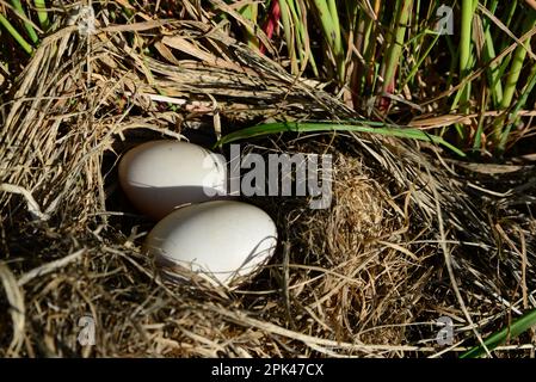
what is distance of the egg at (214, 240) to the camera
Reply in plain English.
The distance between the camera and the egg at (214, 240) comes out to 48.6 cm.
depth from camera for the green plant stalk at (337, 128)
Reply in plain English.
Measured from the camera, the green plant stalk at (337, 128) is 52.1 cm away.
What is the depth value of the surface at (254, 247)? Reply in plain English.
In camera coordinates, the surface at (254, 247) has a depth of 49.4 cm.
